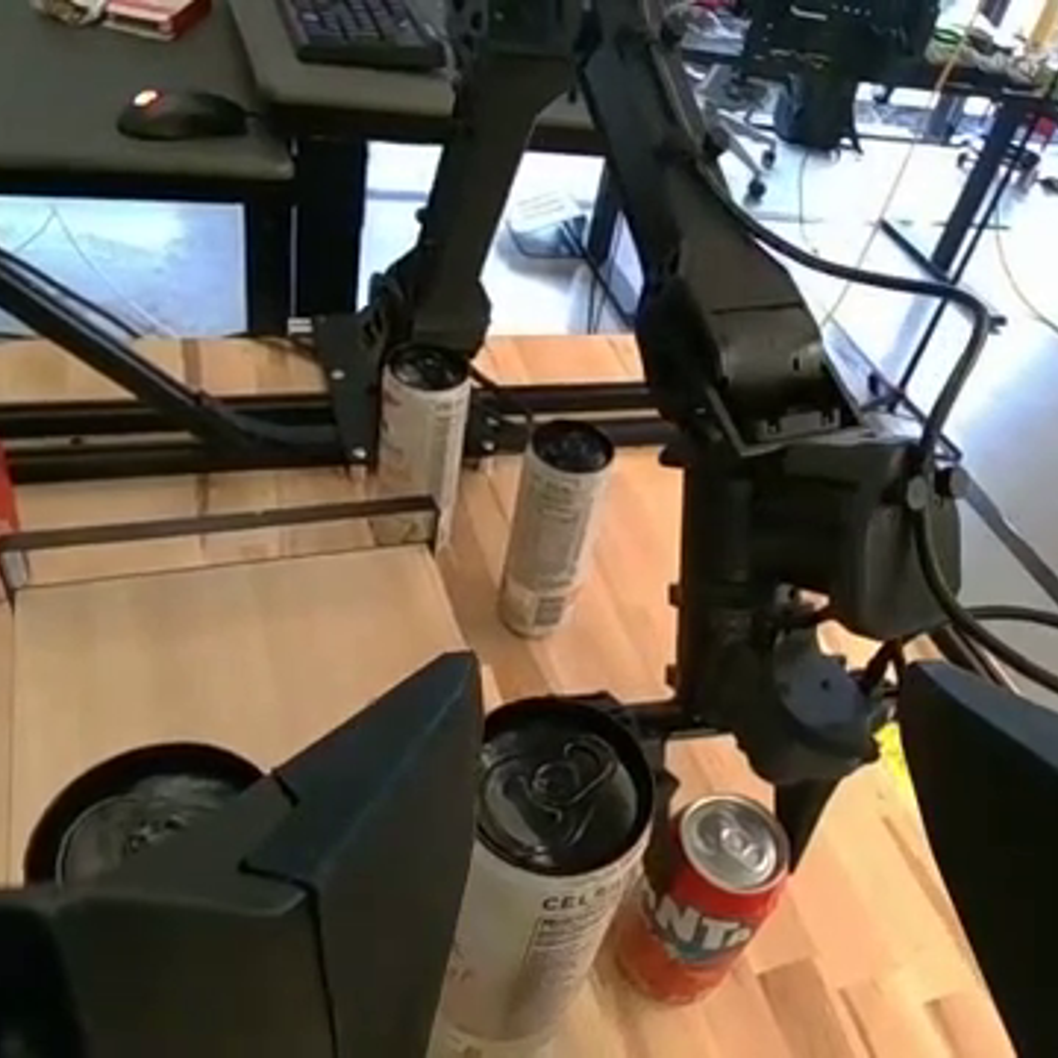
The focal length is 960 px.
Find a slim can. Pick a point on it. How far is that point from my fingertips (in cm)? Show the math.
Where the fingertips would meet: at (721, 691), depth ~ 10.9 cm
Slim can: at (568, 445), depth ~ 61.2 cm
Forward = object depth - fingertip depth = 61.2 - 10.9 = 50.3 cm
Right of the fingertips ~ -4.9 cm
Down from the fingertips ~ -7.2 cm
Straight-line distance = sqrt(forward**2 + right**2 + down**2) = sqrt(50.3**2 + (-4.9)**2 + (-7.2)**2) = 51.0 cm
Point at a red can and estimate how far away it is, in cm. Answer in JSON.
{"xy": [700, 909], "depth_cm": 45.5}
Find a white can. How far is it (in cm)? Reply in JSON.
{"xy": [424, 377], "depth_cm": 63.3}
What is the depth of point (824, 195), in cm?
386.7
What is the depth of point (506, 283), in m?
2.783
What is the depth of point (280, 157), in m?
1.019
